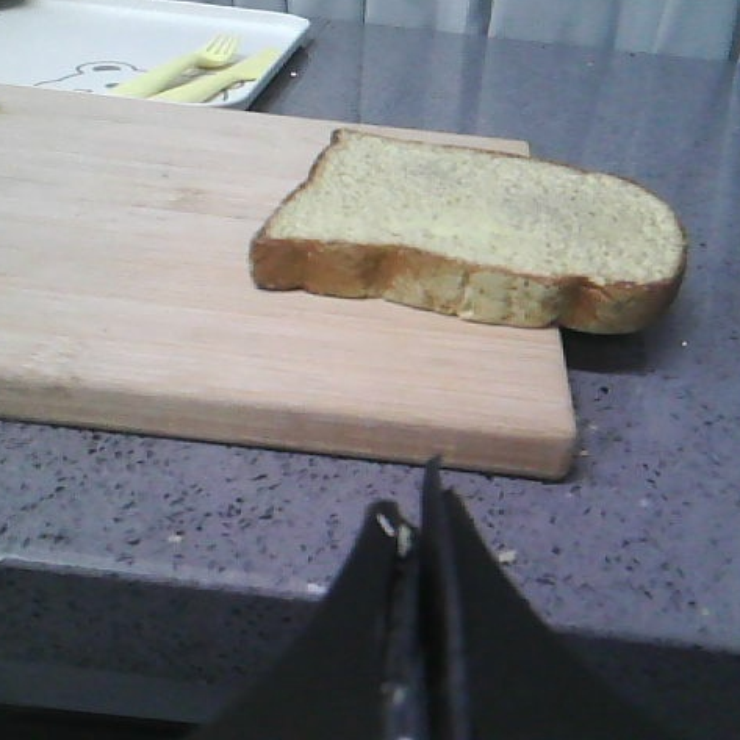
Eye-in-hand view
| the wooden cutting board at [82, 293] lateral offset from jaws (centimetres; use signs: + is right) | -10.3 |
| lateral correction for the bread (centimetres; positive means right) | +1.8 |
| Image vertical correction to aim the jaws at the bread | up |
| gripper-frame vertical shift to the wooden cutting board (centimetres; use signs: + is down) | -0.2 |
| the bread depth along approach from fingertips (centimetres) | 15.8 |
